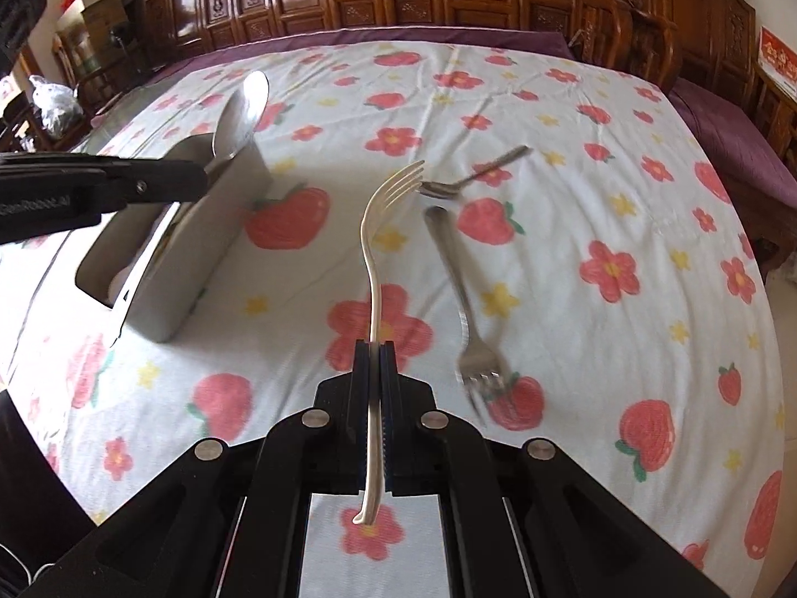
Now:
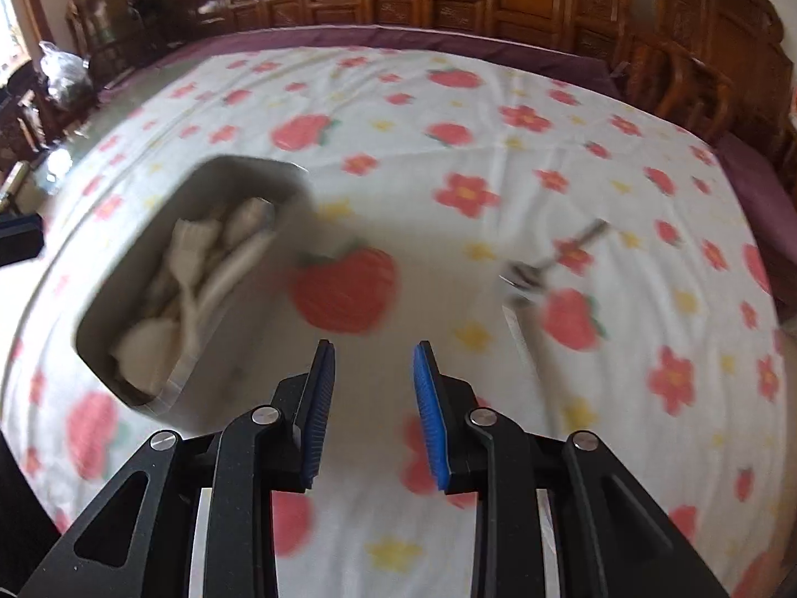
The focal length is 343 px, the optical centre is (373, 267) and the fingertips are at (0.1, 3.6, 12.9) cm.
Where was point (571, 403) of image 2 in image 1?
[489, 288]
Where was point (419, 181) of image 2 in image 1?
[354, 137]
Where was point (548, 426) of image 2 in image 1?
[464, 309]
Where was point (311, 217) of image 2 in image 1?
[259, 169]
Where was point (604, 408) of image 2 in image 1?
[527, 292]
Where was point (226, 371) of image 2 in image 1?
[194, 293]
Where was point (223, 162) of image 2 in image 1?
[193, 141]
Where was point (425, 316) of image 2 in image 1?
[351, 230]
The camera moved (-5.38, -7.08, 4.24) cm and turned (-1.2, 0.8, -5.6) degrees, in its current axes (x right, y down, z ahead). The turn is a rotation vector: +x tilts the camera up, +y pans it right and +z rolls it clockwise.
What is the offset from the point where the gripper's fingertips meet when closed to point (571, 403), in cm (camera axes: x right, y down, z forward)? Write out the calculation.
Same point in image 1: (489, 288)
Lens distortion: too large to triangulate
Depth by eye ≈ 18.2 cm
Right of the camera ≈ 12.8 cm
Down from the camera ≈ 8.7 cm
Offset = (right, down, depth) − fingertips = (12.8, 8.7, 18.2) − (0.1, 3.6, 12.9) = (12.7, 5.1, 5.3) cm
Between the fingers? no
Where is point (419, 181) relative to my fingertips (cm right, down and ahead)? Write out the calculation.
Same point in image 1: (354, 137)
Lens distortion: small
Corrected for the turn = (354, 137) rotated by (1.2, -0.8, 5.6) degrees = (362, 127)
Parallax in x = 362 − 419 = -57 px
Pixels from centre = 362 − 373 = -11 px
Depth = (focal length × move right − pixels from centre × move ahead) / parallax = (343 × (-5.38) − (-11) × 4.24) / (-57) = (-1845.34 − (-46.64)) / (-57) = -1798.7 / (-57) = 31.6 cm
Right of the camera ≈ 4.4 cm
Down from the camera ≈ -8.2 cm
Offset = (right, down, depth) − fingertips = (4.4, -8.2, 31.6) − (0.1, 3.6, 12.9) = (4.3, -11.8, 18.7) cm
Between the fingers? no
